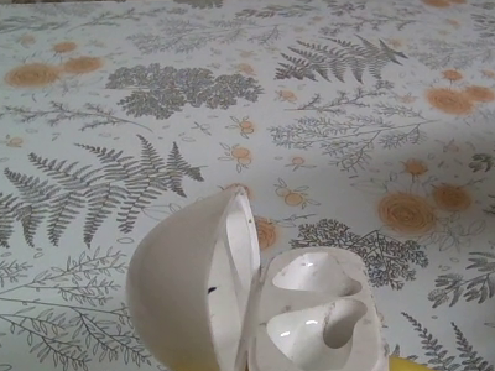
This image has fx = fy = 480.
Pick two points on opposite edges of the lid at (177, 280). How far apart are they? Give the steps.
Actual size ≈ 2.0 cm
Edges: (127, 274), (251, 291)
Size in the image = √((251 − 127)² + (291 − 274)²) = 125 px
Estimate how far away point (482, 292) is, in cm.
28.8
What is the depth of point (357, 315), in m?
0.08
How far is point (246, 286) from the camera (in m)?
0.08
